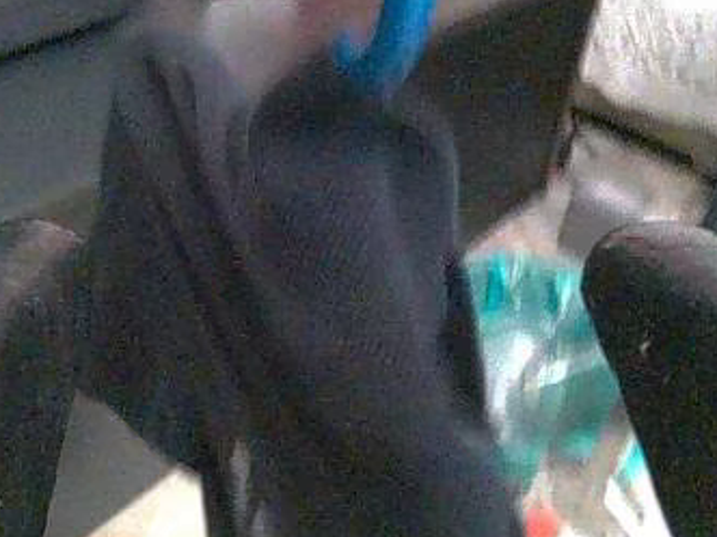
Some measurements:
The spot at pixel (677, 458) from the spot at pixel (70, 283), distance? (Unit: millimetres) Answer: ~62mm
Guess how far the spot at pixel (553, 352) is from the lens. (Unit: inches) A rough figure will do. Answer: 36in.
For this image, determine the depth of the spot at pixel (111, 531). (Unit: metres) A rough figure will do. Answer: Its depth is about 0.97m.
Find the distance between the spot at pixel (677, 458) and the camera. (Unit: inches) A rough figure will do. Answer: The spot at pixel (677, 458) sits about 3in away.
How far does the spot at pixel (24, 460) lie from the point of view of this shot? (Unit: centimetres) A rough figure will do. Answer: Looks like 8cm.
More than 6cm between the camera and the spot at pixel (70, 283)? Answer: Yes.
